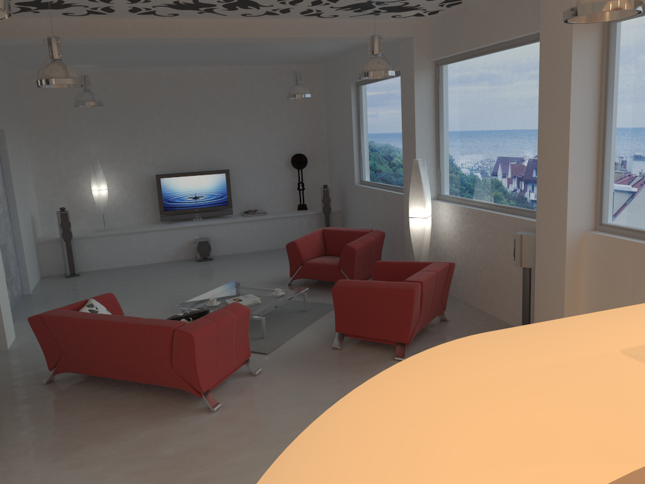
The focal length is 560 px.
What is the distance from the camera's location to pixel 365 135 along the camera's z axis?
9.78 metres

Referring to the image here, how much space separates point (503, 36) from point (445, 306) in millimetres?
2898

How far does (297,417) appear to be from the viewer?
14.4 feet

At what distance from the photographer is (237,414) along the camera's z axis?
14.8 ft

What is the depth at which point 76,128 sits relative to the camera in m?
9.96

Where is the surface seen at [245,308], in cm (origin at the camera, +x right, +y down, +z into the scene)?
(-70, 61, 513)

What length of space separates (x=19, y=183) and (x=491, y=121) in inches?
279

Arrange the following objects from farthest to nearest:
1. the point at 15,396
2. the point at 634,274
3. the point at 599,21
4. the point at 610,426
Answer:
1. the point at 15,396
2. the point at 634,274
3. the point at 599,21
4. the point at 610,426

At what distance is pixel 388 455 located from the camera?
3.10 ft

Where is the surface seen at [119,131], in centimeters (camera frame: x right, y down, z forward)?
(-370, -202, 1018)

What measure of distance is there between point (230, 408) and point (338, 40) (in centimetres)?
473

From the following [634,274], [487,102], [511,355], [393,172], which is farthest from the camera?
[393,172]

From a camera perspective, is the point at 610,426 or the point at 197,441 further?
the point at 197,441

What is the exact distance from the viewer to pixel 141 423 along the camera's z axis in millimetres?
4434

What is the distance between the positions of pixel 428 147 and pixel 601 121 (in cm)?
284

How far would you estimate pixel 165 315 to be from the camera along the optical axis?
23.4 ft

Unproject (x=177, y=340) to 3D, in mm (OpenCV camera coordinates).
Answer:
(-1146, 782, 4429)

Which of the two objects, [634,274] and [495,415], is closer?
[495,415]

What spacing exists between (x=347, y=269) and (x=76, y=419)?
392cm

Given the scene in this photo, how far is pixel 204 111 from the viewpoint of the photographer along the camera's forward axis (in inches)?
417

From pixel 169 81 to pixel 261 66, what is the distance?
177 cm

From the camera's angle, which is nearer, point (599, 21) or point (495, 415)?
point (495, 415)

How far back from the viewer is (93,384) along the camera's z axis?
521cm
